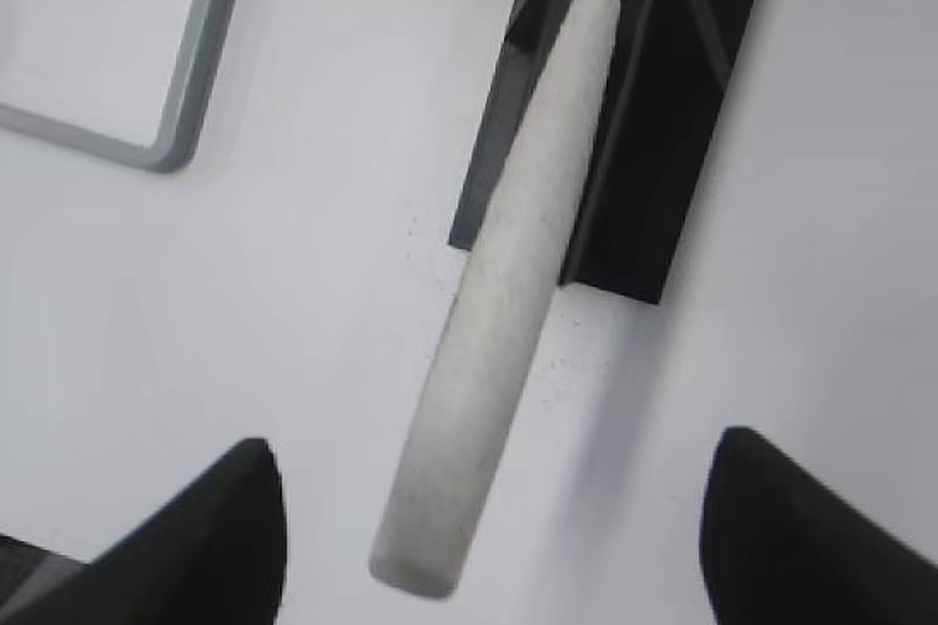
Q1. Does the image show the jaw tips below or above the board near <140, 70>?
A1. The jaw tips appear below the board near <140, 70> in the image.

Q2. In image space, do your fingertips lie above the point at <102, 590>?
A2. Yes.

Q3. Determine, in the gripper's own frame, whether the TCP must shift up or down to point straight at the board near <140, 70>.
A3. Move up.

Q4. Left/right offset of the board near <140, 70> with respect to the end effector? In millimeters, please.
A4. 125mm left, more or less.

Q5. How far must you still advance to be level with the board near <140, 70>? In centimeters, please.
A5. About 22.3cm along the axis.

